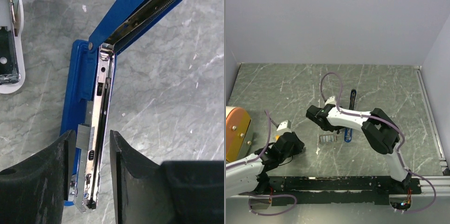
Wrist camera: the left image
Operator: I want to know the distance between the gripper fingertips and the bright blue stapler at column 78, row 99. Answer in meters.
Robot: approx 0.038 m
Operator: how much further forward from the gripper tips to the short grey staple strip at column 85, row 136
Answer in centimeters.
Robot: 0.7 cm from the fingertips.
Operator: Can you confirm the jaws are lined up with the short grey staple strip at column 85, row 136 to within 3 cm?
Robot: yes
